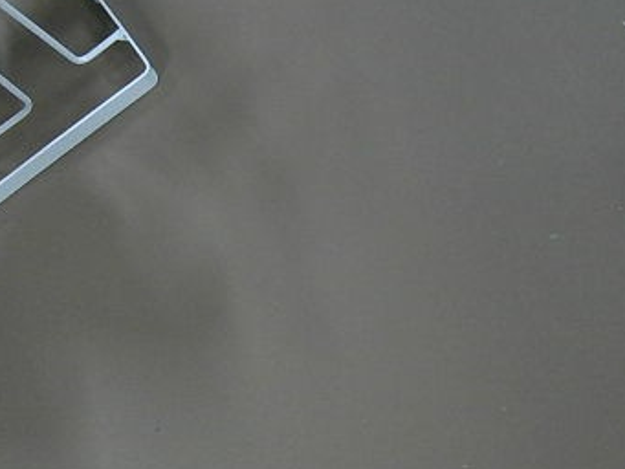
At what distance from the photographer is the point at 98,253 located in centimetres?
41.3

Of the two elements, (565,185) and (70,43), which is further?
(70,43)

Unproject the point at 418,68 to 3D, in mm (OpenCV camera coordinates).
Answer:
(51, -79, 413)

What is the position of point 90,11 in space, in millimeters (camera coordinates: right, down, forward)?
(-113, -113, 440)

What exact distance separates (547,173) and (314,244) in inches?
4.41

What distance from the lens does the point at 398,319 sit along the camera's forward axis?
15.24 inches

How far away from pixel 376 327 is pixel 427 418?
0.05 metres

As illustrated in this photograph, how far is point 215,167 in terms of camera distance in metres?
0.41

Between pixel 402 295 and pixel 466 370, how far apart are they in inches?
1.75

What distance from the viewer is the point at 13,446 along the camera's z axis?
0.40 meters

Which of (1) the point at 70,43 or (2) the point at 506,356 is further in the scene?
(1) the point at 70,43

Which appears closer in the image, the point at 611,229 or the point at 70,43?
the point at 611,229

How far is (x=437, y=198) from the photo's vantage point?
397mm

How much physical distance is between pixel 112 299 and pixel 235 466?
99 millimetres

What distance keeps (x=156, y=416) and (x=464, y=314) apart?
0.489ft

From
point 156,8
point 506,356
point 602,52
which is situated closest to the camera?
point 506,356

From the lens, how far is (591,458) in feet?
1.19

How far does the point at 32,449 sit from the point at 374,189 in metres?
0.20

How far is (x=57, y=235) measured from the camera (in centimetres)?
41.8

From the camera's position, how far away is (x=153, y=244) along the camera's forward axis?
0.41m

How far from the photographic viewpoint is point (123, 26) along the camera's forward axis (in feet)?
1.44

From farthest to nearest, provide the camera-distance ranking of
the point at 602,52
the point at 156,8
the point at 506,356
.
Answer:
the point at 156,8 → the point at 602,52 → the point at 506,356

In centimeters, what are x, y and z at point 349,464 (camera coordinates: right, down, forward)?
(1.6, 10.3, 37.5)
